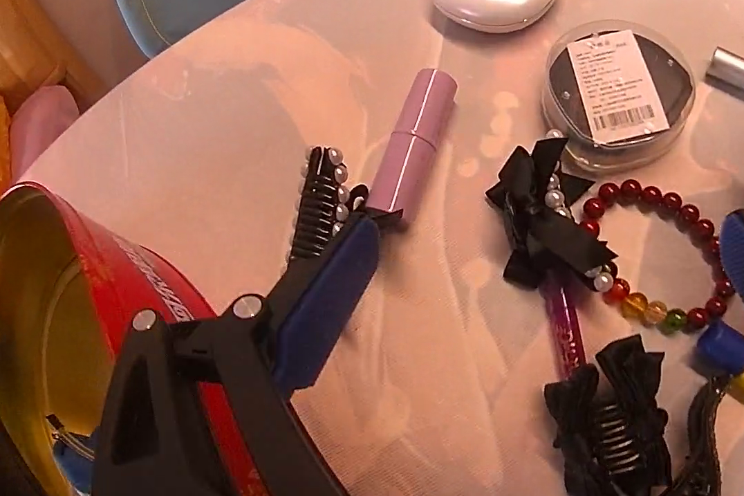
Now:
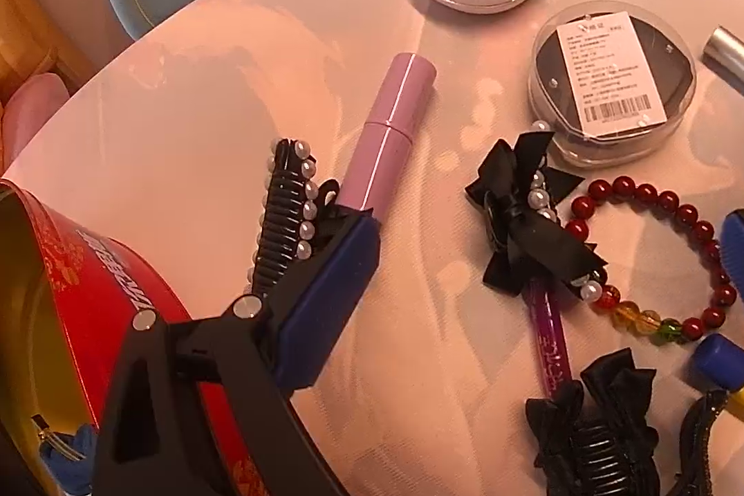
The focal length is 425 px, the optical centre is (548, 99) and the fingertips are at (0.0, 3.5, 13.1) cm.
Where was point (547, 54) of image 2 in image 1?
[559, 70]
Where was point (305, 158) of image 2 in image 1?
[338, 164]
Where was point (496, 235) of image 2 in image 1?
[517, 232]
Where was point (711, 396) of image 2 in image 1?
[716, 380]
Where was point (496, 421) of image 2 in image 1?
[516, 406]
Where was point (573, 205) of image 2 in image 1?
[585, 206]
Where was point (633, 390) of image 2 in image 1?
[644, 370]
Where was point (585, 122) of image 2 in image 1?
[595, 130]
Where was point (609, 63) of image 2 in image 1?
[615, 76]
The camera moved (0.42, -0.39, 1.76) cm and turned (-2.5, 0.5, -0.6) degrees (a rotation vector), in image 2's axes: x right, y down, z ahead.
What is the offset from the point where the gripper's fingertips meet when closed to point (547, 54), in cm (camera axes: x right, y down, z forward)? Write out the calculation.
Same point in image 1: (559, 70)
Lens distortion: small
Without the rotation = (559, 70) rotated by (2.5, -0.5, 0.6) degrees = (556, 51)
Shift in x = 556 - 547 = 9 px, too small to triangulate
Depth by eye ~ 19.1 cm
Right of the camera = (x - centre x) * depth / focal length = (547 - 548) * 19.1 / 425 = 0.0 cm
Down from the camera = (y - centre y) * depth / focal length = (54 - 99) * 19.1 / 425 = -2.0 cm
Offset = (right, down, depth) - fingertips = (0.0, -2.0, 19.1) - (0.0, 3.5, 13.1) = (0.0, -5.5, 6.0) cm
Would closing now pinch that exact spot? no
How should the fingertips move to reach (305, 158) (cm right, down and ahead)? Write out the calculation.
Same point in image 1: (338, 164)
Lens distortion: too large to triangulate
Depth by eye ~ 14.3 cm
Right of the camera ~ -9.3 cm
Down from the camera ~ 2.3 cm
Offset = (right, down, depth) - fingertips = (-9.3, 2.3, 14.3) - (0.0, 3.5, 13.1) = (-9.3, -1.2, 1.2) cm
Would closing now pinch that exact spot? no
